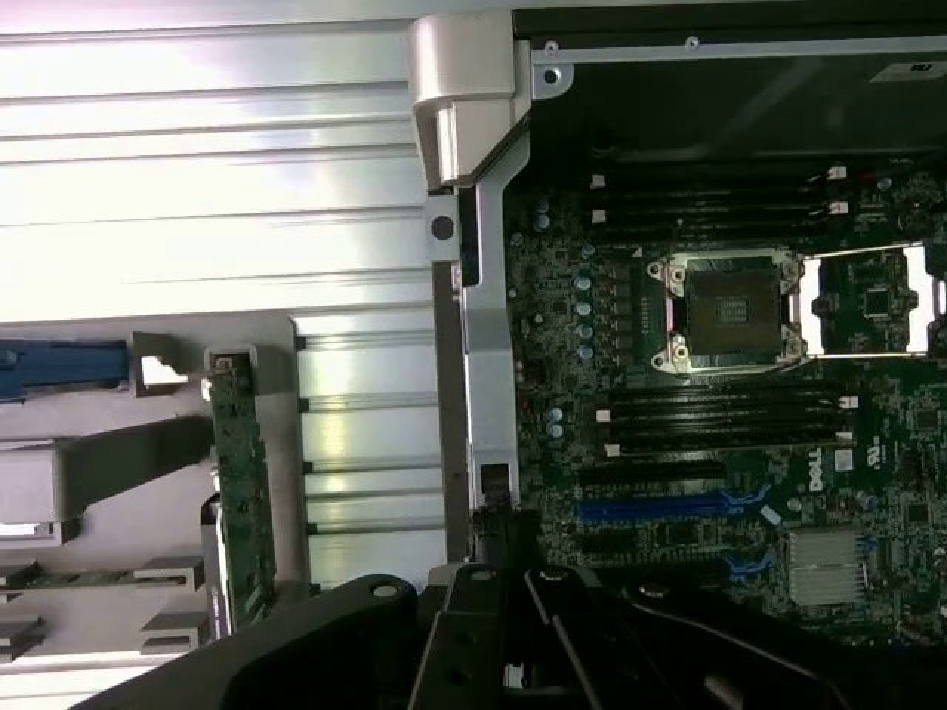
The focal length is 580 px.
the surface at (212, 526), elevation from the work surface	0.079 metres
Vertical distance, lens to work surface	0.371 metres
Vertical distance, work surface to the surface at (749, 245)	0.020 metres
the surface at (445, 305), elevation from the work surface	0.018 metres
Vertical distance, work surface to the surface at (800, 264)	0.024 metres
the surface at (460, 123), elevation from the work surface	0.166 metres
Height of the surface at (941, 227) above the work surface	0.017 metres
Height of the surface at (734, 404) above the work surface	0.019 metres
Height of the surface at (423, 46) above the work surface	0.165 metres
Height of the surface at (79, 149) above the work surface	0.000 metres
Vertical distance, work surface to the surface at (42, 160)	0.000 metres
